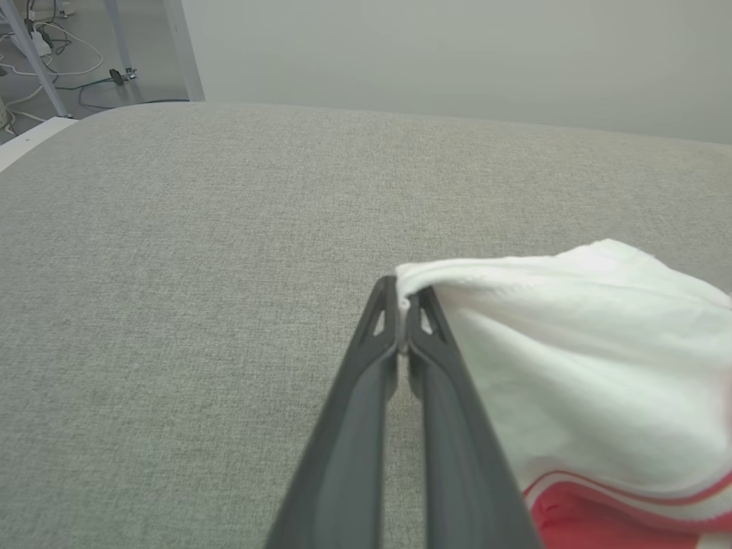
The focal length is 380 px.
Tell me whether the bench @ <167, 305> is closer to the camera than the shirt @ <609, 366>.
no
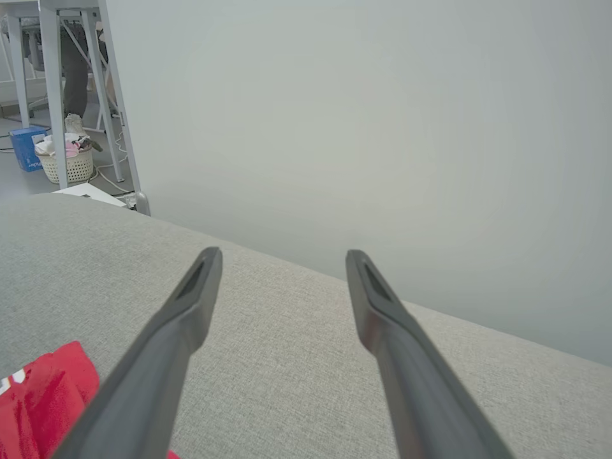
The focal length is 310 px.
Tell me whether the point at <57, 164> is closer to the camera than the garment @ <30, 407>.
no
